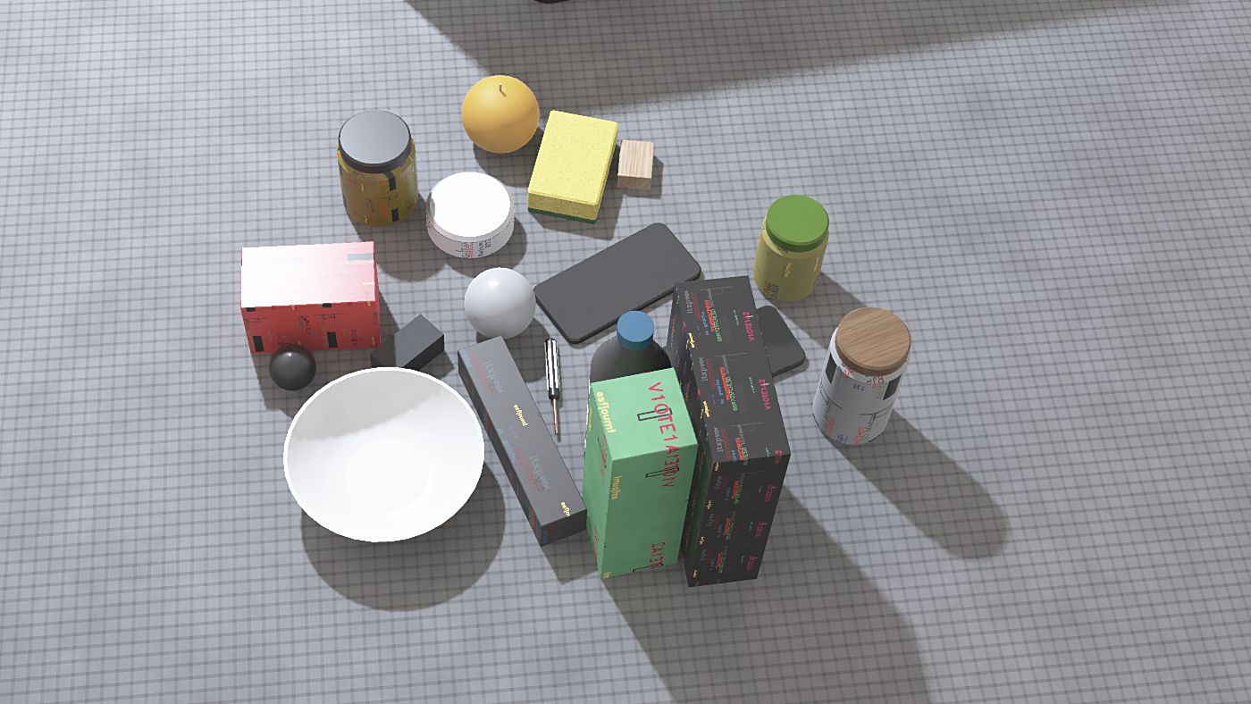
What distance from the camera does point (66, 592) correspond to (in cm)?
152.4

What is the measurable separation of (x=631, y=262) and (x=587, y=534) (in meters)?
0.293

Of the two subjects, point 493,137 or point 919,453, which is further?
point 493,137

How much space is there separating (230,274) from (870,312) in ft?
1.999

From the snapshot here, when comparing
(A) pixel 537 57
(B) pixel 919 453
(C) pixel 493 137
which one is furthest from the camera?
(A) pixel 537 57

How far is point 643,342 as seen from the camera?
1439 mm

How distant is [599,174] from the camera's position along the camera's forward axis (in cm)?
175.3

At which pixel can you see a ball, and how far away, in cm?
(292,367), 160.9 cm

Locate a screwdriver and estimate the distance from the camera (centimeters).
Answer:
(552,376), 165.3 centimeters

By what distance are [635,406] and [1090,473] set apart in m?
0.486

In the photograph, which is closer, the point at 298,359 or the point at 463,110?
the point at 298,359

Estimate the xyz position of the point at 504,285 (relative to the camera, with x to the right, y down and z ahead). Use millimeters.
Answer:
(-111, -61, 1637)

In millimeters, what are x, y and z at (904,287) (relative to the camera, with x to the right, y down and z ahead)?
(272, -63, 1742)

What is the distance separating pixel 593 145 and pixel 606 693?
0.561 meters

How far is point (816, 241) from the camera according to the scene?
1648 millimetres

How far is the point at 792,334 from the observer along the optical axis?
1696 millimetres

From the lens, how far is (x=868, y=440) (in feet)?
5.371

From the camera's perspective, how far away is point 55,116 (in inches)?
70.74

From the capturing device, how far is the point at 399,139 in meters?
1.680
